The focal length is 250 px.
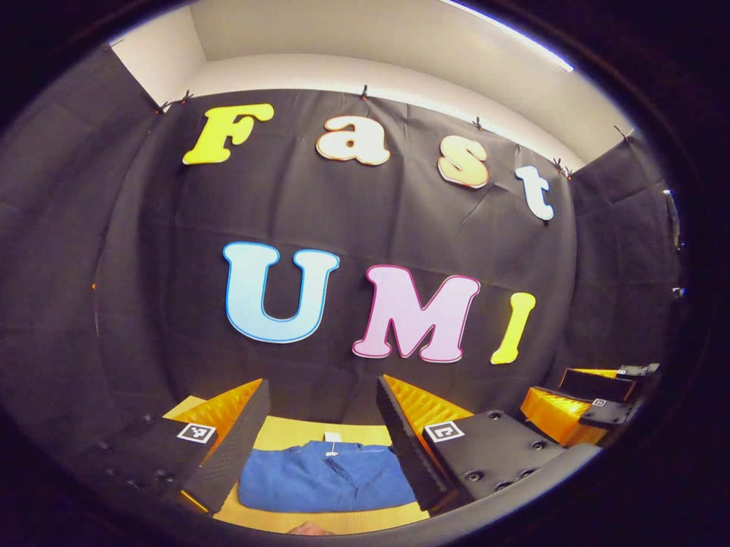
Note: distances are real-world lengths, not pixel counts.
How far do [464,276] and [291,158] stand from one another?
2.152 ft

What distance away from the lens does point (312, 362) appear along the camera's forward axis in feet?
2.068

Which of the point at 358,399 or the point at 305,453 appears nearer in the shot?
the point at 305,453

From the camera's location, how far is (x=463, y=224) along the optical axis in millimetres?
682

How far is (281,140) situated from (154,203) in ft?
1.669

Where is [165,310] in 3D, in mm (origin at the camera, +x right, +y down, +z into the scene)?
(-609, 130, 557)

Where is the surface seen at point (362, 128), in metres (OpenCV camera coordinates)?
(0.016, -0.560, 0.697)

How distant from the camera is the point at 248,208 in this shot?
62.5 centimetres

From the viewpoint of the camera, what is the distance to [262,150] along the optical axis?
0.648 m

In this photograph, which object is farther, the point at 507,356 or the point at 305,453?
the point at 507,356

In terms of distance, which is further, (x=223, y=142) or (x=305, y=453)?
(x=223, y=142)

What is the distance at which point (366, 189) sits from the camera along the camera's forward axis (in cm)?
66.6

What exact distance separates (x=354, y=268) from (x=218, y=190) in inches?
19.80

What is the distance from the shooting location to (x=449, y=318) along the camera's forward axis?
0.654 meters

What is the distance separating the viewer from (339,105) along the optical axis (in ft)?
2.342

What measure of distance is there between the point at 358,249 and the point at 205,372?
0.637m

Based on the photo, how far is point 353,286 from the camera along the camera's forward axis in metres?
0.650

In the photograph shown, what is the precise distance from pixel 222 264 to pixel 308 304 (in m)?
0.281

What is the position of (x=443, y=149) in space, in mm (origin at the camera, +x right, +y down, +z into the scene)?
(292, -481, 712)

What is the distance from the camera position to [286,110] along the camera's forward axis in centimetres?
67.9

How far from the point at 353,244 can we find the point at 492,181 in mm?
547
